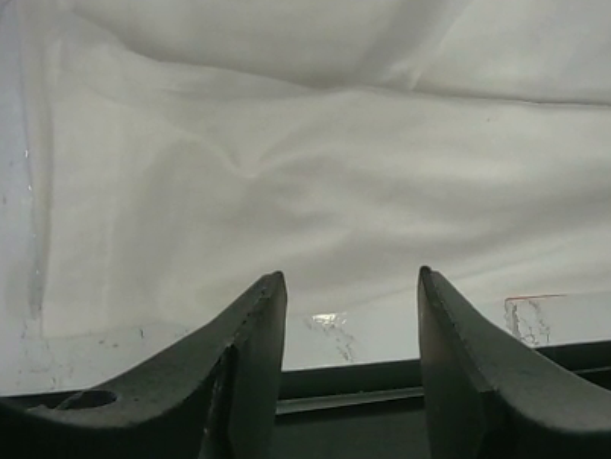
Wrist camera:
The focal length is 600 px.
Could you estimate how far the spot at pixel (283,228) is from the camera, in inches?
Somewhere near 11.2in.
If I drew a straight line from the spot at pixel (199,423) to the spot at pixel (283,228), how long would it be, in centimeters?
Roughly 21.4cm in a straight line.
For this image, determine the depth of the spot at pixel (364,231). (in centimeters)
Estimated at 29.3cm.
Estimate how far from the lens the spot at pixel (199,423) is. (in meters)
The depth is 0.071m.
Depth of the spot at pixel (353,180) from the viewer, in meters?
Maybe 0.283m.
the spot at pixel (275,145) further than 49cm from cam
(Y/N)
N.
